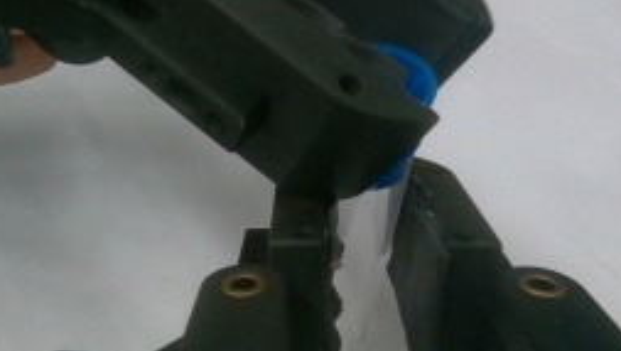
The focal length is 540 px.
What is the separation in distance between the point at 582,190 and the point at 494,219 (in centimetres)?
4.6

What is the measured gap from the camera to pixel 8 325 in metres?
0.215

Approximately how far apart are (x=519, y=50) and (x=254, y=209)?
0.184 m

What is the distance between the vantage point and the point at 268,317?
0.212 feet

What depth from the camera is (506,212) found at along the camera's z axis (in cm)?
24.2

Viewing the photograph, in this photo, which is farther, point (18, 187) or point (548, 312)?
point (18, 187)

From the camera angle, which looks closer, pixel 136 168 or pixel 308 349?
pixel 308 349

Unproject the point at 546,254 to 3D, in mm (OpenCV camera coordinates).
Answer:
(101, 34, 227)

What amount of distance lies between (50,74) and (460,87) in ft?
0.776

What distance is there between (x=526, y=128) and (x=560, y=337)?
0.755 ft

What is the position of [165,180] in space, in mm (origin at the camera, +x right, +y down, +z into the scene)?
(-71, 2, 260)

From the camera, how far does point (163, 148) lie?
10.77 inches

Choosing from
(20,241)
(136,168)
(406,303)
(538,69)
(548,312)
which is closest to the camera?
(548,312)

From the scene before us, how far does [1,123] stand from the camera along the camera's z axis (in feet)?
0.945

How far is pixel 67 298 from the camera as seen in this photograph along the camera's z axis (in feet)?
0.728

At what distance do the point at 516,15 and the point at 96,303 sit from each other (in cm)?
28.7

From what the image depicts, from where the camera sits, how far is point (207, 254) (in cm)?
23.3

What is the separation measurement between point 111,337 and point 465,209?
0.171 m

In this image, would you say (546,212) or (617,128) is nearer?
(546,212)

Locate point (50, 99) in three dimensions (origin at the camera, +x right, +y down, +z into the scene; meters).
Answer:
(-0.147, -0.043, 0.299)

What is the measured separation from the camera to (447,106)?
0.284 metres

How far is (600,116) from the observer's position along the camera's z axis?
276 mm

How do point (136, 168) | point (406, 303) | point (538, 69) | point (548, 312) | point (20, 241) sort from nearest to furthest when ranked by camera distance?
point (548, 312), point (406, 303), point (20, 241), point (136, 168), point (538, 69)
